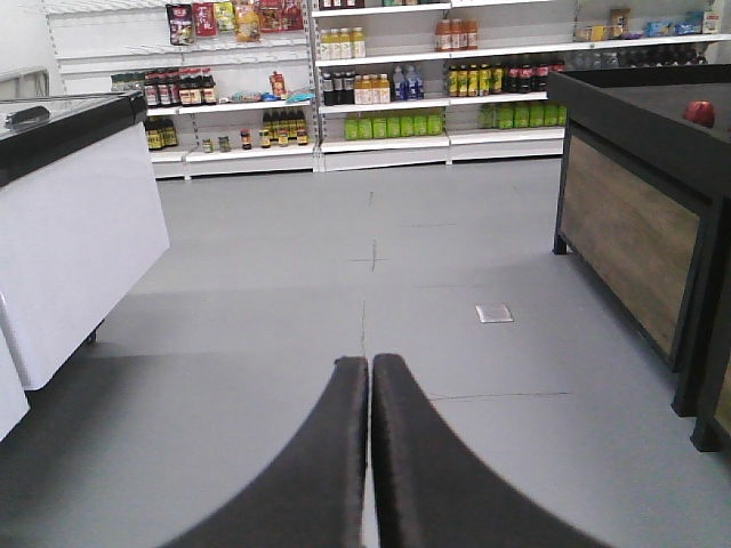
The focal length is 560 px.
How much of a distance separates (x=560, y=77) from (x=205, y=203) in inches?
87.38

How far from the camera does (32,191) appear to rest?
120.7 centimetres

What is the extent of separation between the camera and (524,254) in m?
2.487

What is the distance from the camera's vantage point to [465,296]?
2163 millimetres

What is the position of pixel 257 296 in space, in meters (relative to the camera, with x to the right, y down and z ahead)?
(-0.425, 0.162, 2.271)

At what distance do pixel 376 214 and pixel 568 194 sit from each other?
3.656 ft

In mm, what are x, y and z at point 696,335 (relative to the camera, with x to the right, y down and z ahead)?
(809, 192, 1384)

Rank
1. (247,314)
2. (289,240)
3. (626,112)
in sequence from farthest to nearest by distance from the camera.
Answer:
(289,240) > (247,314) > (626,112)

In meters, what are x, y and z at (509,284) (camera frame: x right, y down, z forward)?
(0.576, 0.114, 2.226)

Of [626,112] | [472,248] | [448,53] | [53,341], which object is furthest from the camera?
[448,53]

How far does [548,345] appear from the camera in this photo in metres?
1.829

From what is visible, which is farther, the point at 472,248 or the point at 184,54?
the point at 184,54

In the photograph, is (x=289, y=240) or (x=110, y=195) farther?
(x=289, y=240)

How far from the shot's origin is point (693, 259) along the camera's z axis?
1.366 m

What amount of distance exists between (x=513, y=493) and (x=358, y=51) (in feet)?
12.897

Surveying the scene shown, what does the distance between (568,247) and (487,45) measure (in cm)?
207.5

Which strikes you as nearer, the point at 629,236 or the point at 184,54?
the point at 629,236

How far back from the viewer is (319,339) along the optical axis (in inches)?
76.64

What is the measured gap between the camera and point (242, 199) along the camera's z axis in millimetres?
3485

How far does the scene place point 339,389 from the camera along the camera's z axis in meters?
0.101

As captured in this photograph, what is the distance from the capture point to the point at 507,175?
3.607 metres

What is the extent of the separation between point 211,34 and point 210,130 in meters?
0.671

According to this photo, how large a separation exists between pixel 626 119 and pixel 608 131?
0.453ft
